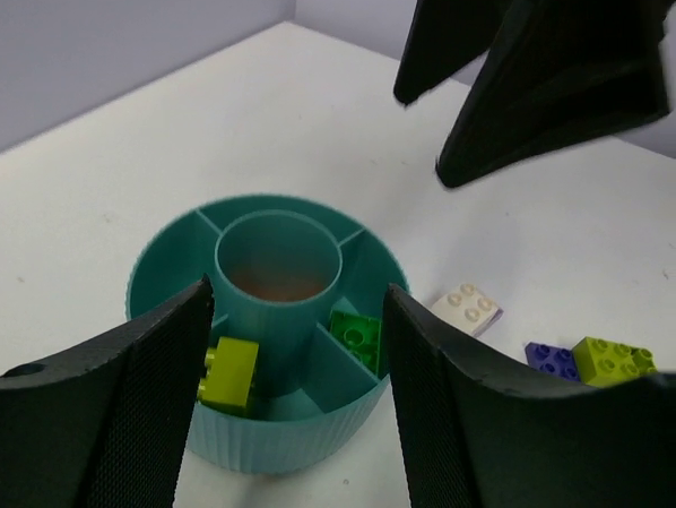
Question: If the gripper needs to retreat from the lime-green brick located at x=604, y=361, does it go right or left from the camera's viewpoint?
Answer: Left.

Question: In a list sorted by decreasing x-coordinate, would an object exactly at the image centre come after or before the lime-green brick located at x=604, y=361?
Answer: After.

